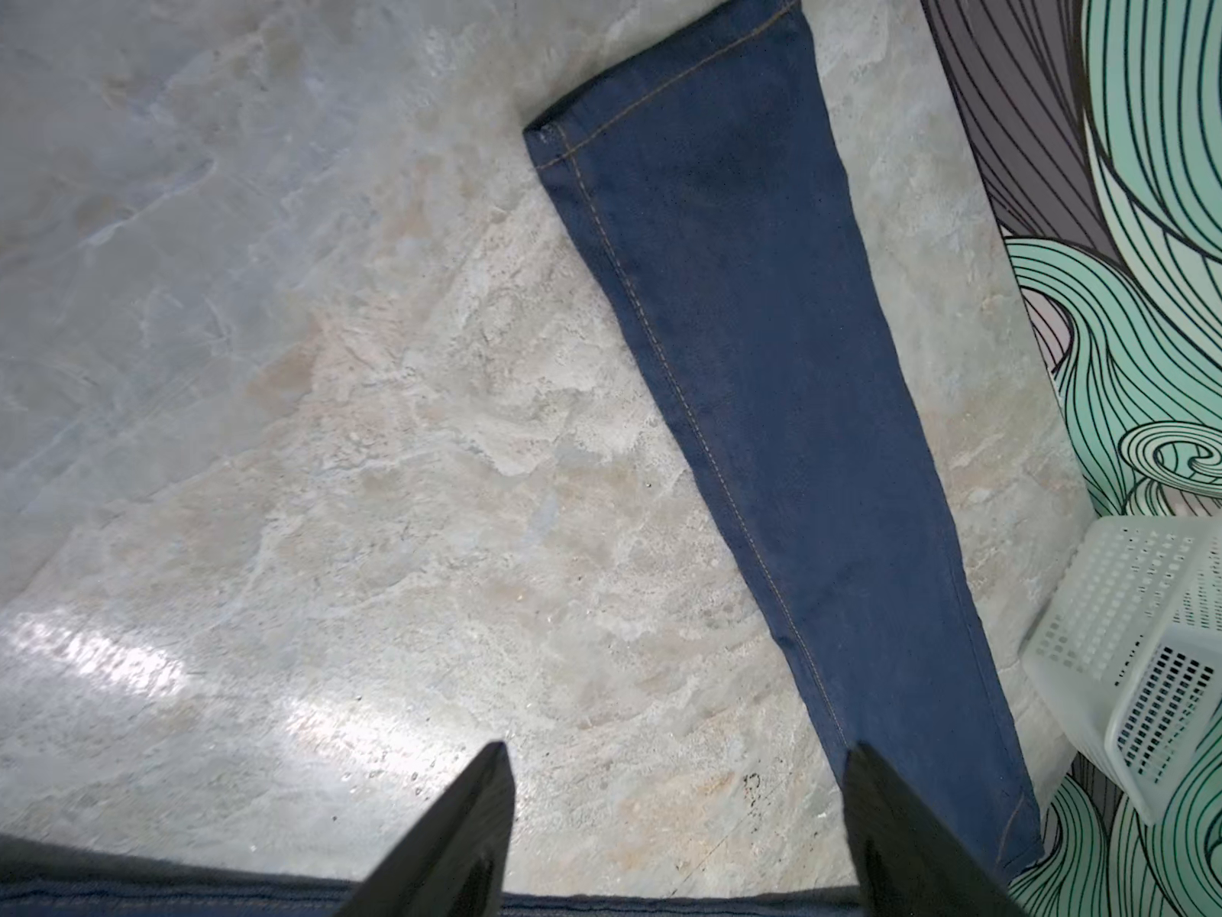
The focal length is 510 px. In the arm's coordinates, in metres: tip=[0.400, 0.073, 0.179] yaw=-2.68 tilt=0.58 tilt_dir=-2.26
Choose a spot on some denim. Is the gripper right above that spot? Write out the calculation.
Denim: pixel (690, 173)
Where the gripper would land: (489, 505)
Error right in the picture ~ 0.106 m
Error up in the picture ~ 0.142 m
Picture right, in the arm's axes = (cos(yaw), sin(yaw)) = (cos(-2.68), sin(-2.68)) = (-0.895, -0.445)
Picture up, in the arm's axes = (-sin(yaw), cos(yaw)) = (0.445, -0.895)
Move = error right * picture right + error up * picture up = 0.106 * (-0.895, -0.445) + 0.142 * (0.445, -0.895) = (-0.032, -0.174) m
New position = tip + move = (0.400, 0.073) + (-0.032, -0.174) = (0.368, -0.101) m
Distance to move = sqrt((-0.032)**2 + (-0.174)**2) = 0.177 m
Lined up (within 0.02 m)? 0.177 >= 0.02, so no
